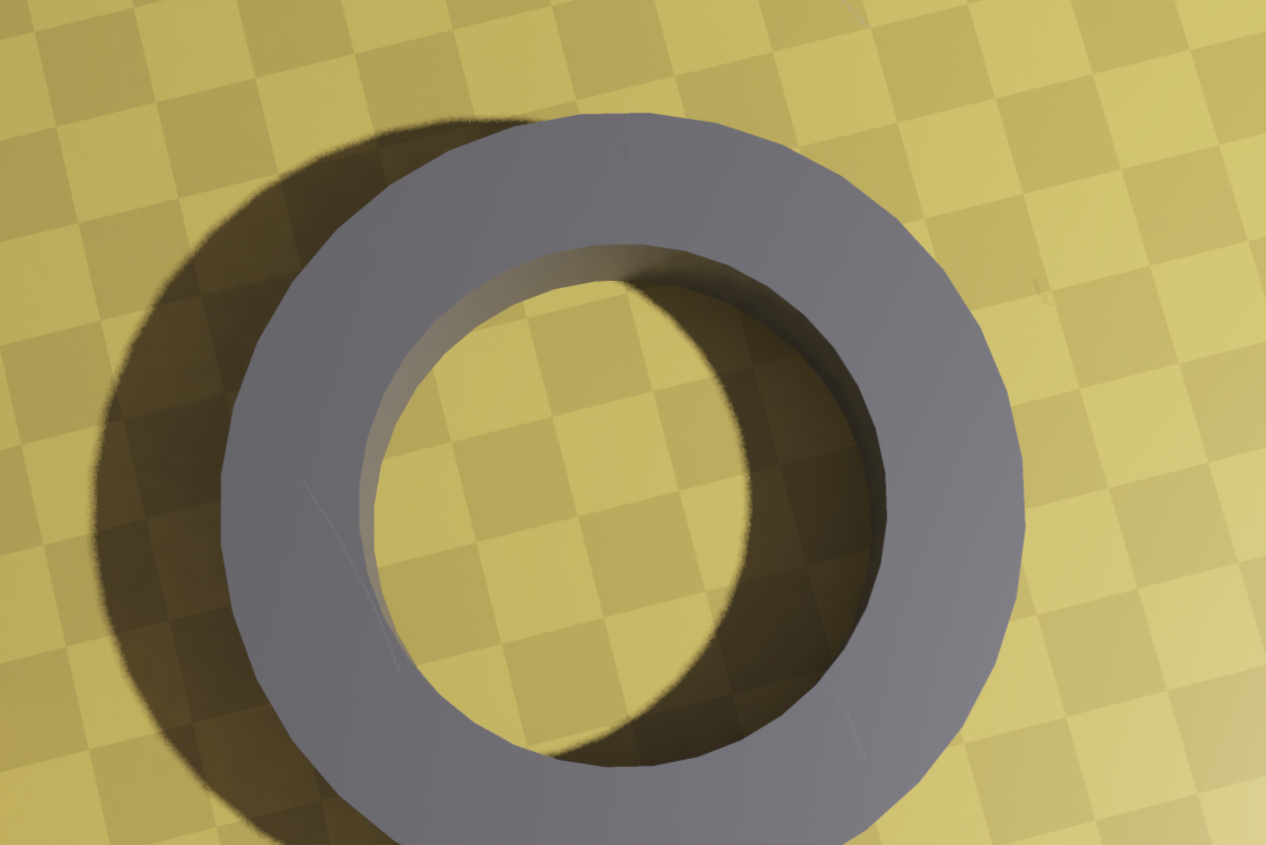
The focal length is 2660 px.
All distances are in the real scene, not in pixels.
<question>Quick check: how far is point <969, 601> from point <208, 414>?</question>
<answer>12.0 centimeters</answer>
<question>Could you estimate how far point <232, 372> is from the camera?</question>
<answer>41.0 centimeters</answer>
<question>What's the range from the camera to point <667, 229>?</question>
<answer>38.9 centimeters</answer>
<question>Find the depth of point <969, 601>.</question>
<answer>38.0 centimeters</answer>
